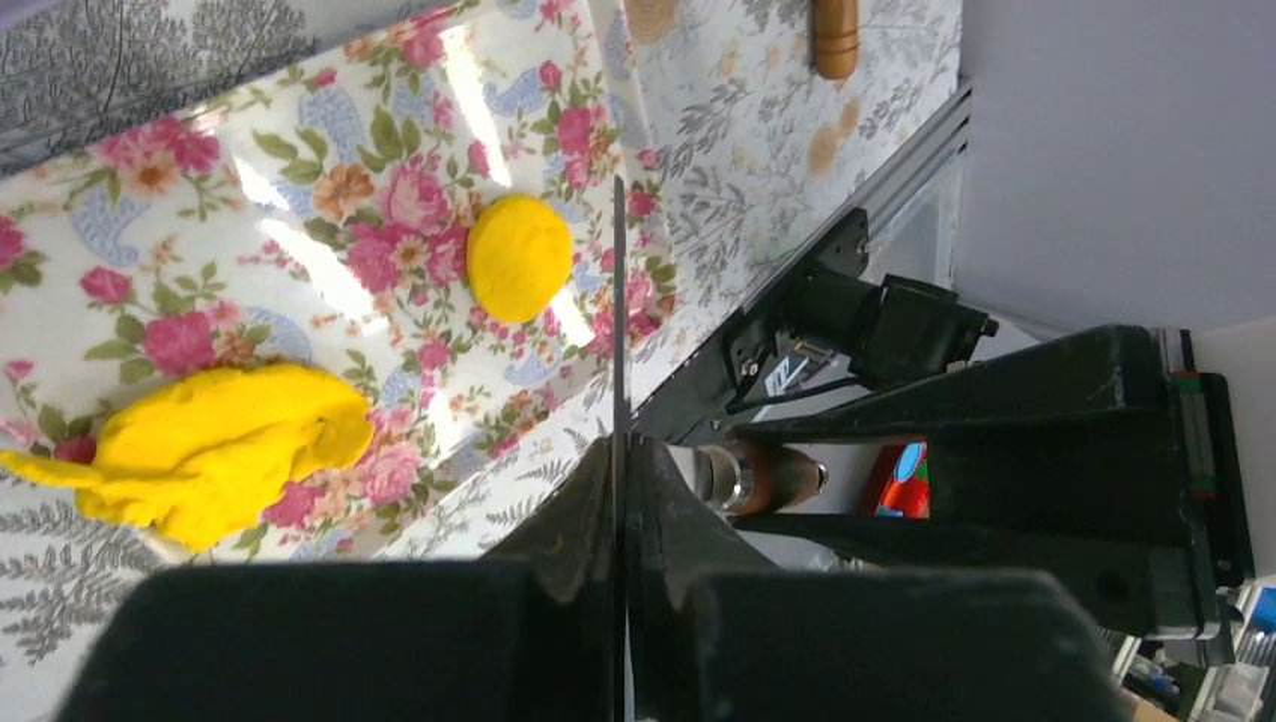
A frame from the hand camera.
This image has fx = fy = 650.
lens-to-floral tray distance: 24.5 centimetres.
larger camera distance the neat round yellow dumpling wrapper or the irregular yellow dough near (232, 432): The neat round yellow dumpling wrapper.
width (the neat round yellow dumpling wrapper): 6.0 centimetres.
